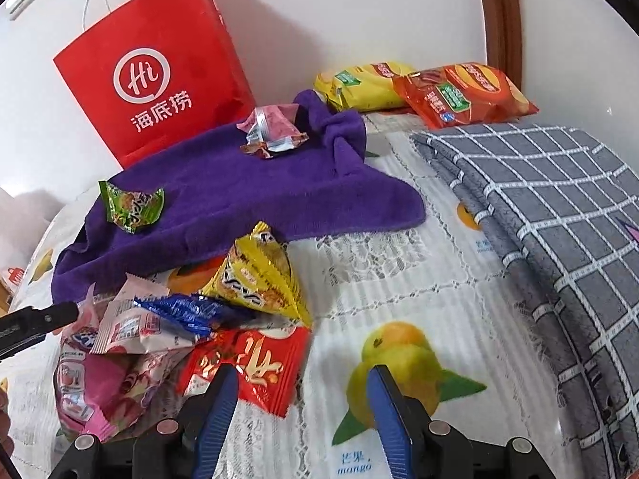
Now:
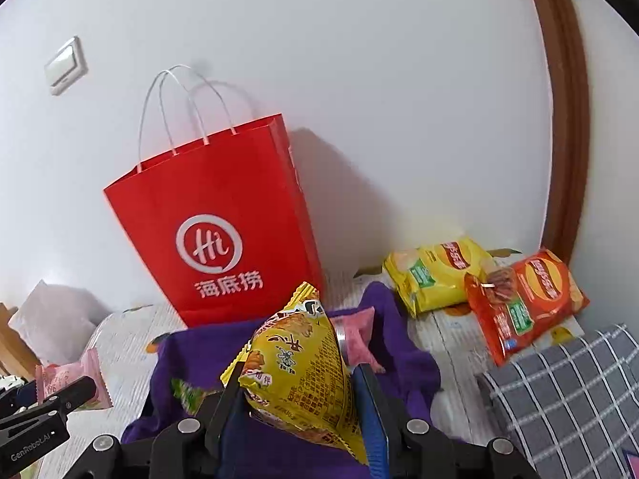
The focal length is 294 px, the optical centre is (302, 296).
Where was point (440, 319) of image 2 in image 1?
[373, 117]
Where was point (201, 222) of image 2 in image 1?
[134, 56]
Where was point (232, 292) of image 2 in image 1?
[164, 118]
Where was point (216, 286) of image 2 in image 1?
[149, 116]
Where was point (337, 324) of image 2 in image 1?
[258, 109]
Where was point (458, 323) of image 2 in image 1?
[393, 118]
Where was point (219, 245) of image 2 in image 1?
[149, 73]
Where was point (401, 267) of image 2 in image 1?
[327, 78]
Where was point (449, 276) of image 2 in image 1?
[377, 81]
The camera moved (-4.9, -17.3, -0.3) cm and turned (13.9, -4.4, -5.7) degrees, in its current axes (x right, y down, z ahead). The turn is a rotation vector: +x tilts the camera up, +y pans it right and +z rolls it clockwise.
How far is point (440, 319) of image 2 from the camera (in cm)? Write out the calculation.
In image 1: (373, 117)
Lens distortion: too large to triangulate
Depth ≈ 37.1 cm
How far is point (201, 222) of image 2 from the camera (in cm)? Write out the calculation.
In image 1: (134, 56)
Lens distortion: too large to triangulate
Depth ≈ 32.0 cm
